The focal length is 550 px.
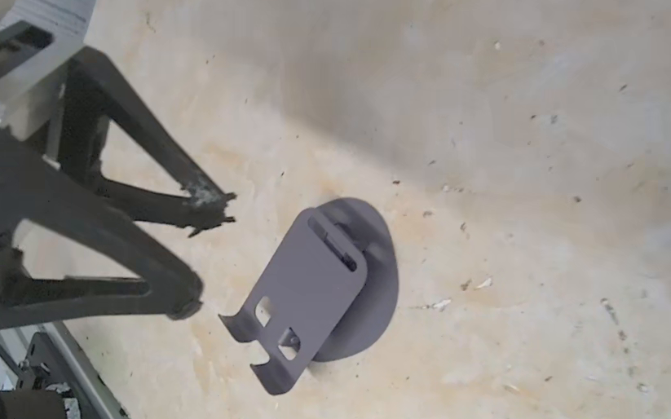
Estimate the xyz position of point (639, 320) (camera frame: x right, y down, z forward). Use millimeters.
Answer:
(110, 40, 216)

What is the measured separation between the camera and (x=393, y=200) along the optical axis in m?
0.287

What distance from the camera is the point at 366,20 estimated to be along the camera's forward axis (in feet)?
1.049

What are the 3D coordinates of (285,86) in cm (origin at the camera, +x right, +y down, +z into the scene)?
(-3.4, -6.9, 34.7)

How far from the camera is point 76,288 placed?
0.171 metres

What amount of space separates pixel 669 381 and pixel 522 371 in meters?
0.050

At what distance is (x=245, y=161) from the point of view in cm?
35.6

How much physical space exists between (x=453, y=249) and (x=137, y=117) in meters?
0.150

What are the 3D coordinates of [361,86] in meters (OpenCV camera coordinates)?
(0.011, -0.061, 0.313)

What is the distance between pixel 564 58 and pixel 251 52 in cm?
19.8

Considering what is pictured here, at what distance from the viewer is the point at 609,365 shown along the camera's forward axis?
0.716ft

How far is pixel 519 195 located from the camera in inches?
9.88

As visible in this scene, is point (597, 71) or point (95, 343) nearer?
point (597, 71)

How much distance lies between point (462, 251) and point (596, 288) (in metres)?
0.056

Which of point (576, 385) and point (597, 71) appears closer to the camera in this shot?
point (576, 385)

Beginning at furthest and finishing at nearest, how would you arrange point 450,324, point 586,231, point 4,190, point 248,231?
point 248,231 → point 450,324 → point 586,231 → point 4,190

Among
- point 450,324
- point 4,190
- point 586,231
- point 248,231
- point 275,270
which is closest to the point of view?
point 4,190

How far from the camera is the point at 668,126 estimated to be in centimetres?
22.5

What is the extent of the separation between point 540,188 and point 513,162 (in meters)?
0.017

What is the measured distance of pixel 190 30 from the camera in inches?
16.48

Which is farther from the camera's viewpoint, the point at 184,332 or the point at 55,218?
the point at 184,332

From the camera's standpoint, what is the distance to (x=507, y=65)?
0.874 feet

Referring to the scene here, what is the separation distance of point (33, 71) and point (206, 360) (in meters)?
0.219
